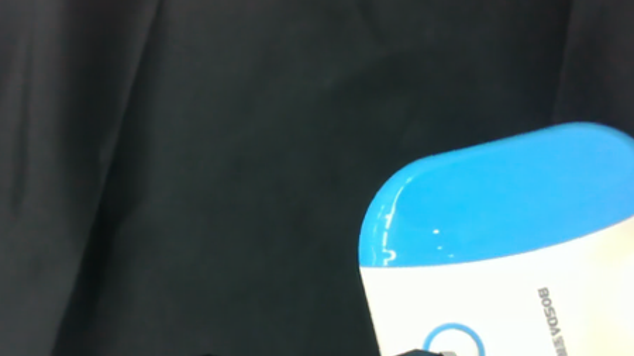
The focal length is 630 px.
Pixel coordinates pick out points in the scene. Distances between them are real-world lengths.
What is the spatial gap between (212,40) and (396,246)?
0.440 ft

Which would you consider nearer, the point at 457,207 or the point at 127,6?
the point at 457,207

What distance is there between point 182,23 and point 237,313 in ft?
0.467

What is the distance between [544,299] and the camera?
27.8 centimetres

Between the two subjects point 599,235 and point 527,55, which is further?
point 527,55

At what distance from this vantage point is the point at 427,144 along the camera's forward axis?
1.033ft

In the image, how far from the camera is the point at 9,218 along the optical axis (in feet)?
0.968

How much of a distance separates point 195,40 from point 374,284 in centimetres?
14.6

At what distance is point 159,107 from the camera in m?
0.306

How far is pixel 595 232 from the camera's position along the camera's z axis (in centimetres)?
28.5

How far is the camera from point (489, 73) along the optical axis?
0.321 metres

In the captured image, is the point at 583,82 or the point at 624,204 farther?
the point at 583,82

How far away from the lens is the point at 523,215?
287mm

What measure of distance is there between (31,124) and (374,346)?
0.192 m

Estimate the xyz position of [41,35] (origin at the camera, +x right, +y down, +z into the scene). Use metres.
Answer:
(-0.130, -0.067, 0.304)

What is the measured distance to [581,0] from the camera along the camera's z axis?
329 mm

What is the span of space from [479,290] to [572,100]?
0.376ft

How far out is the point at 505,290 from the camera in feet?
0.915

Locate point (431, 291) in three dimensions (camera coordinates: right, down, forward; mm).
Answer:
(51, 51, 281)

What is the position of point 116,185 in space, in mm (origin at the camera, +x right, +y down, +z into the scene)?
(-94, 3, 301)

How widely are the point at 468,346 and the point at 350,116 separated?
0.397ft
